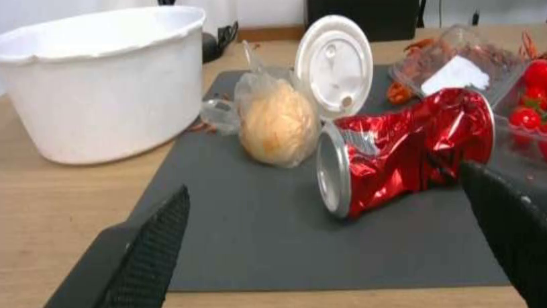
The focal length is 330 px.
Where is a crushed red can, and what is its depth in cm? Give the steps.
Location: (379, 157)
Edge pixels: (317, 176), (493, 126)
Apparent span = √((493 − 317)² + (176 − 126)²) = 183 px
Physical span ≈ 14.0 cm
Distance = focal length × physical span / apparent span = 330 × 14.0 / 183 = 25.2 cm
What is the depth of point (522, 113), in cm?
31.6
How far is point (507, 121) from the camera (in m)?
0.30
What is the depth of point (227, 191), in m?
0.29
